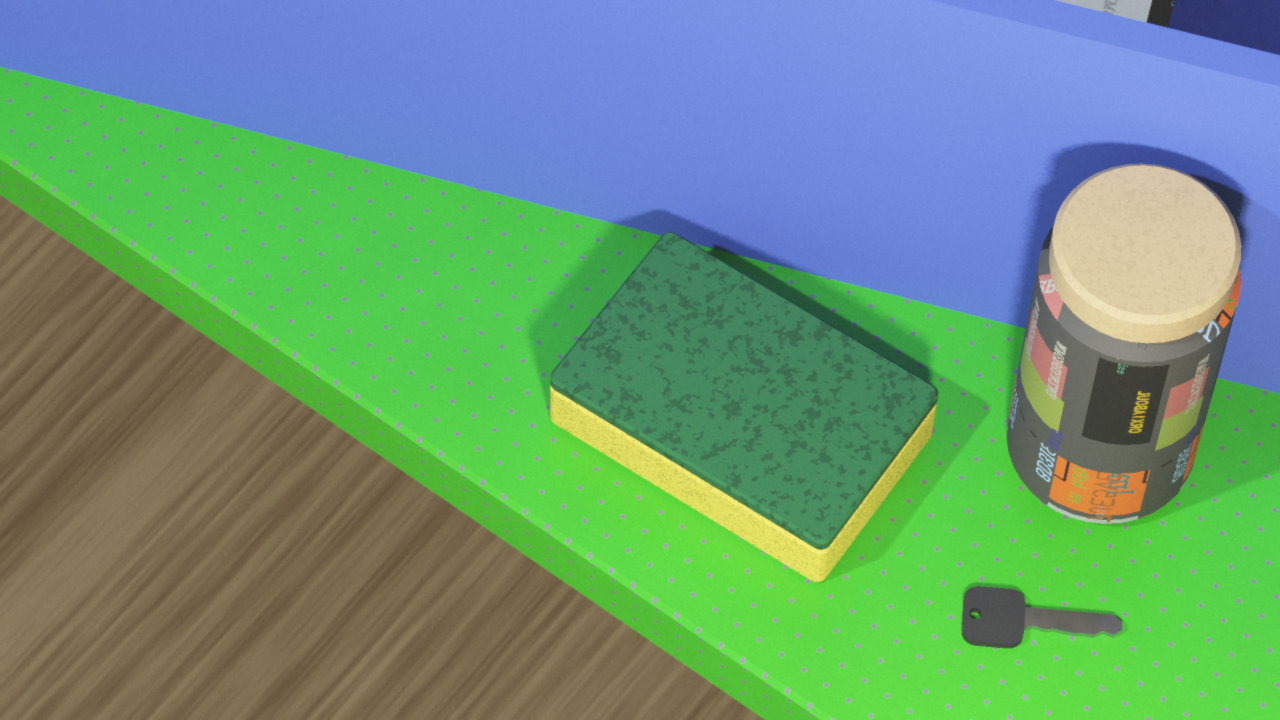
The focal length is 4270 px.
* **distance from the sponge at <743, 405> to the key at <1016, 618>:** 0.11m
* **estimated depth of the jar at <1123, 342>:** 1.28m
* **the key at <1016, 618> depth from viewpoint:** 1.35m
